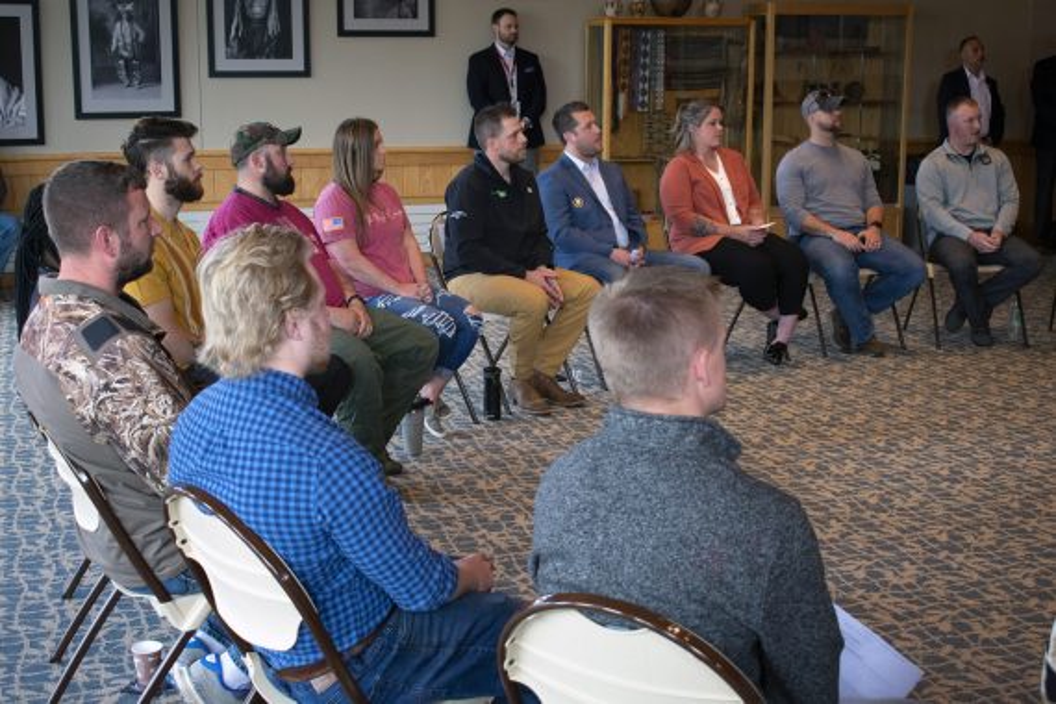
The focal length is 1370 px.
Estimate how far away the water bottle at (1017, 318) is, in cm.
722.3
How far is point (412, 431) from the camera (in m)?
5.098
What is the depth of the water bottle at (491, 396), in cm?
569.5
